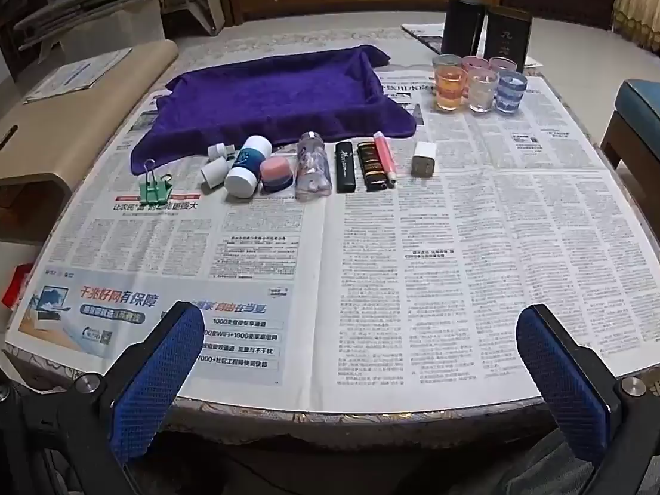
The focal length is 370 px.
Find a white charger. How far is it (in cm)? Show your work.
Location: (423, 159)
Opposite edges: (422, 177), (424, 141)
Span in pixels = √((424 − 422)² + (177 − 141)²) = 36 px
Physical span ≈ 4.2 cm
Distance from the camera = focal length × physical span ÷ span in pixels = 370 × 4.2 ÷ 36 = 43.2 cm
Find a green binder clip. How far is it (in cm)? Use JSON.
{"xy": [155, 187], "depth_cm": 40.4}
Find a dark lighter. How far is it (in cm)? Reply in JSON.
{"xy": [369, 165], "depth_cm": 42.3}
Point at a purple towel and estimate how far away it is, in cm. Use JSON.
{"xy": [276, 98], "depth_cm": 55.2}
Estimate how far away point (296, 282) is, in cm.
32.6
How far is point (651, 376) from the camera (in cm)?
23.6
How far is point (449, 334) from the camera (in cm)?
28.6
